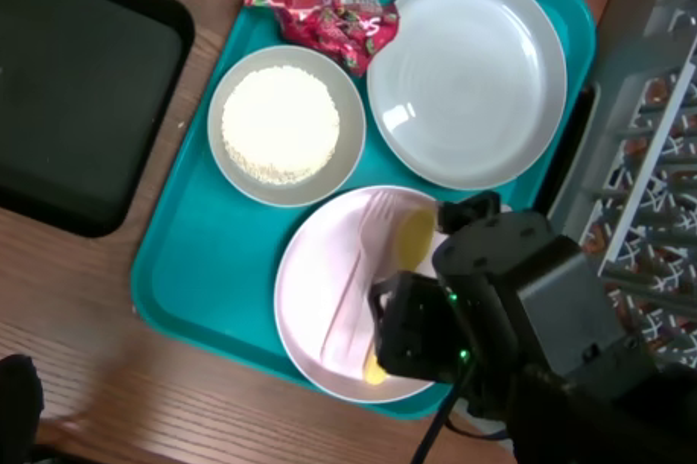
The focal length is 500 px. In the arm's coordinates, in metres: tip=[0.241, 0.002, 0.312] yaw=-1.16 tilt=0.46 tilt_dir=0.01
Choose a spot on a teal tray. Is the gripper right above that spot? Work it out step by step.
Teal tray: pixel (218, 236)
Spot straight below the gripper: (201, 233)
Gap right in the picture: about 0.014 m
Gap up in the picture: about -0.003 m
Picture right, in the arm's axes = (cos(yaw), sin(yaw)) = (cos(-1.16), sin(-1.16)) = (0.399, -0.917)
Picture up, in the arm's axes = (-sin(yaw), cos(yaw)) = (0.917, 0.399)
Move = gap right * picture right + gap up * picture up = 0.014 * (0.399, -0.917) + (-0.003) * (0.917, 0.399) = (0.003, -0.014) m
Goal = tip + move = (0.241, 0.002) + (0.003, -0.014) = (0.244, -0.012) m
Distance to move = sqrt(0.003^2 + (-0.014)^2) = 0.014 m
Lined up (within 0.02 m)? 0.014 < 0.02, so yes
